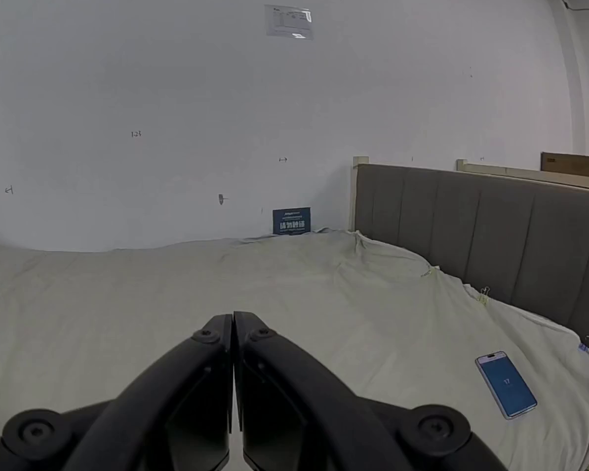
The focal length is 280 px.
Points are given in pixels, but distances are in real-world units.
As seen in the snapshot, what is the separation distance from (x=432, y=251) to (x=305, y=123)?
732mm

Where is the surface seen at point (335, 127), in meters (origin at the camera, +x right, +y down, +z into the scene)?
(0.200, -0.479, 1.201)

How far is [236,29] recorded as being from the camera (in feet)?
3.061

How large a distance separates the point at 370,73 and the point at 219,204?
95.8 cm

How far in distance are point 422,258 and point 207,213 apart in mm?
816

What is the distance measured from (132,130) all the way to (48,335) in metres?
0.821

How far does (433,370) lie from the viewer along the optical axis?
435 millimetres

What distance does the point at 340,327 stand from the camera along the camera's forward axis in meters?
0.571

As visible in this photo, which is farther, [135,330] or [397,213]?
[397,213]

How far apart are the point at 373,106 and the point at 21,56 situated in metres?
1.672

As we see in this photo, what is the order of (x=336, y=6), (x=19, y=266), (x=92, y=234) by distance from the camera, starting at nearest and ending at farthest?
1. (x=19, y=266)
2. (x=92, y=234)
3. (x=336, y=6)

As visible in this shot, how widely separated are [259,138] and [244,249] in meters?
0.457

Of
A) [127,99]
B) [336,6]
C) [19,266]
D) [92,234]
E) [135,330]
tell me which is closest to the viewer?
[135,330]

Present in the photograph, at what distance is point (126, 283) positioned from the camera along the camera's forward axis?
27.39 inches

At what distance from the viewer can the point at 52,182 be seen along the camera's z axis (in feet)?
2.739

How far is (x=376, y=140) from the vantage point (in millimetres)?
1294

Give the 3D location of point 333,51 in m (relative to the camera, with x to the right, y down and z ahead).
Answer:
(0.215, -0.826, 1.103)

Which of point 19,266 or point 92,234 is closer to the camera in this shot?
point 19,266

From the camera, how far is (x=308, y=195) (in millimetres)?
1242

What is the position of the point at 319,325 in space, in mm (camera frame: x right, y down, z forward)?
(56, 189, 582)

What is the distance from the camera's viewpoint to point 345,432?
0.052 meters

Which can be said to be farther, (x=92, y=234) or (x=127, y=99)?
(x=92, y=234)

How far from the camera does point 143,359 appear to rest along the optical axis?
43.2 cm
